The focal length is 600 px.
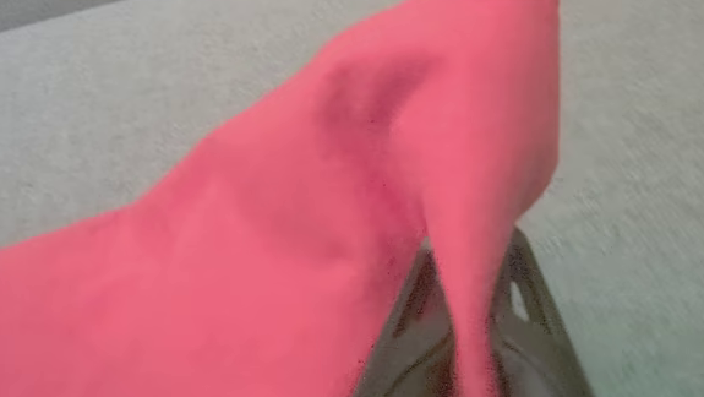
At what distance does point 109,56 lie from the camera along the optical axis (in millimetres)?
291

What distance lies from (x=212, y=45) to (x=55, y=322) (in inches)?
5.87

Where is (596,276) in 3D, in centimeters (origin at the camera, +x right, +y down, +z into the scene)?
(7.6, 2.4, 17.8)

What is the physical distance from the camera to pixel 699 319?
163 millimetres

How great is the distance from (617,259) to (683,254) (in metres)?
0.021

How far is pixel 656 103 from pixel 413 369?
19.2 cm

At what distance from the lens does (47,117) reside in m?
0.265

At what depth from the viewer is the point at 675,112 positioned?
0.707ft

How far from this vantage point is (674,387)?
0.152m

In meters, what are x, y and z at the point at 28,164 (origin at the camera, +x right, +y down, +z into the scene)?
(-0.117, -0.012, 0.246)

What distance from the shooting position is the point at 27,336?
173mm

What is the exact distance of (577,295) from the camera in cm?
17.5

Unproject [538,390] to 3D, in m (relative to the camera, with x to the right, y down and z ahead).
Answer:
(0.021, 0.022, 0.066)

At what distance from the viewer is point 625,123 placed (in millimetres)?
215

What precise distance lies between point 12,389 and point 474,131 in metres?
0.139

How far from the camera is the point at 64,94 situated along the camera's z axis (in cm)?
27.5
